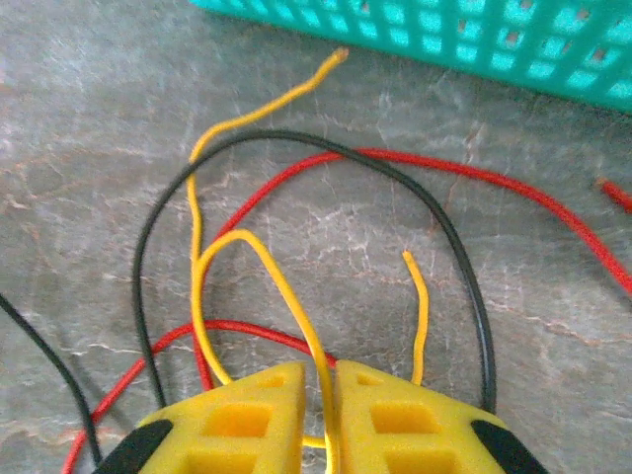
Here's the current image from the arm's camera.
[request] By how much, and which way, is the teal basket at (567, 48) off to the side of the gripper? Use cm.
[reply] 6.0 to the right
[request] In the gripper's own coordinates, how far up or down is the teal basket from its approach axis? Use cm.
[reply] 7.2 up
